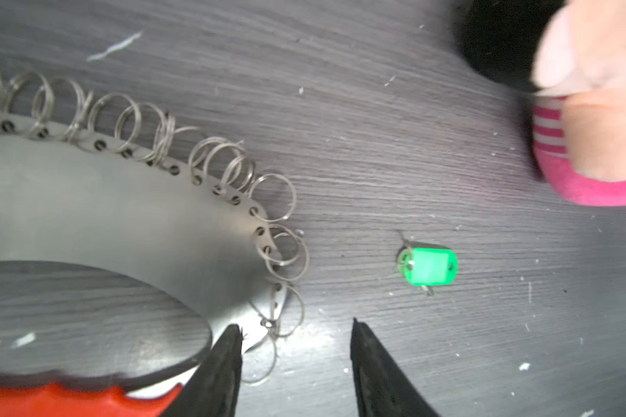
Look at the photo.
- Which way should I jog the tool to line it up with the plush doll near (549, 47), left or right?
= right
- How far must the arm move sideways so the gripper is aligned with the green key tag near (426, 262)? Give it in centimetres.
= right by 8.6
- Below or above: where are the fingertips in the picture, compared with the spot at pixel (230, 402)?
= above
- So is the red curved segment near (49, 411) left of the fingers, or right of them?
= left
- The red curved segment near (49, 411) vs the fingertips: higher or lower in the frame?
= lower
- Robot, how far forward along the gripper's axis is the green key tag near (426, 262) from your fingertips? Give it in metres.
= 0.059
